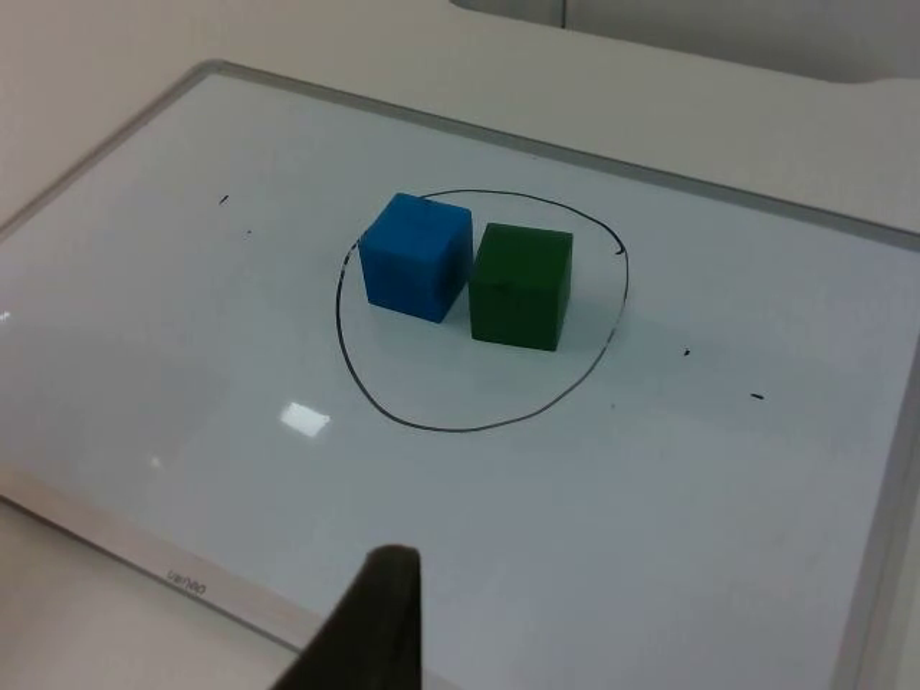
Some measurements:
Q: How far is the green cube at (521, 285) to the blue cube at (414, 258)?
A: 6.3 cm
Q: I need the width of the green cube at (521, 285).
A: 5.3 cm
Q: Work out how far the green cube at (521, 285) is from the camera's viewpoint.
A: 46.8 cm
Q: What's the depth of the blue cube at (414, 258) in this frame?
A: 48.7 cm
